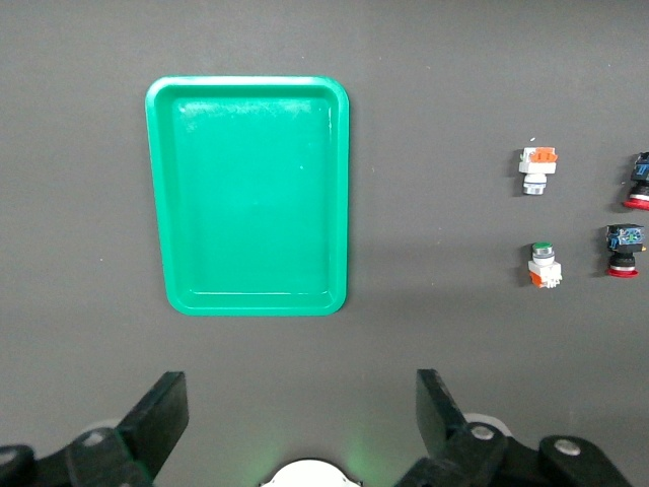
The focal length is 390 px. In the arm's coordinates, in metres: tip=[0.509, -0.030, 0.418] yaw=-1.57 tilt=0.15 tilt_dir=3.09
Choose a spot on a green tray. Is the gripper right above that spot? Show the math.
Green tray: pixel (248, 193)
Where the gripper would land: (322, 223)
Gap right in the picture: about -0.103 m
Gap up in the picture: about 0.046 m
Picture right, in the arm's axes = (cos(yaw), sin(yaw)) = (cos(-1.57), sin(-1.57)) = (0.001, -1.000)
Picture up, in the arm's axes = (-sin(yaw), cos(yaw)) = (1.000, 0.001)
Move = gap right * picture right + gap up * picture up = -0.103 * (0.001, -1.000) + 0.046 * (1.000, 0.001) = (0.046, 0.103) m
New position = tip + move = (0.509, -0.030) + (0.046, 0.103) = (0.555, 0.073) m
Distance to move = sqrt(0.046^2 + 0.103^2) = 0.113 m
Lined up (within 0.02 m)? 0.113 >= 0.02, so no
